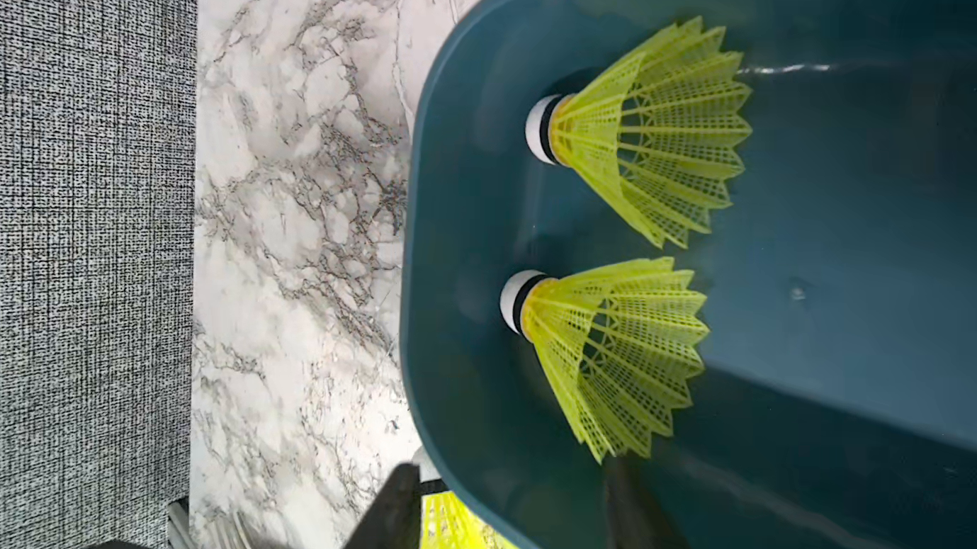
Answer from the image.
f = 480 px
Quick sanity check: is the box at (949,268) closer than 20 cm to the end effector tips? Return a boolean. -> True
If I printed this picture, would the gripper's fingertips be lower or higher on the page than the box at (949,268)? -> Lower
